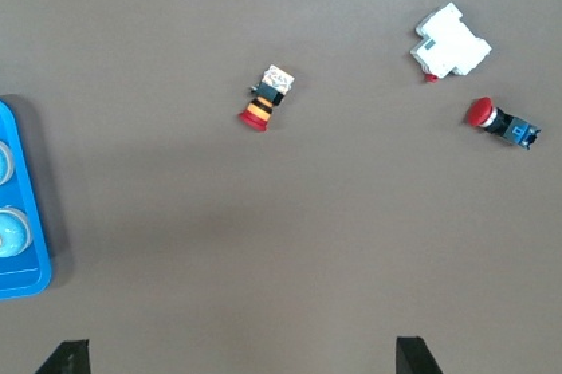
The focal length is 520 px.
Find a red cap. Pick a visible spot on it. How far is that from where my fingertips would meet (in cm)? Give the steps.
Where the fingertips would meet: pixel (243, 347), depth ≈ 16.4 cm
Red cap: pixel (482, 109), depth ≈ 61.5 cm
Forward = object depth - fingertip depth = 61.5 - 16.4 = 45.1 cm
Right of the fingertips ≈ 25.3 cm
Down from the fingertips ≈ -11.9 cm
Straight-line distance = sqrt(forward^2 + right^2 + down^2) = sqrt(45.1^2 + 25.3^2 + (-11.9)^2) = 53.1 cm
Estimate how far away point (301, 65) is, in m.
0.639
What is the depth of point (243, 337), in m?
0.712
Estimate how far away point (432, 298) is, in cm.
69.5
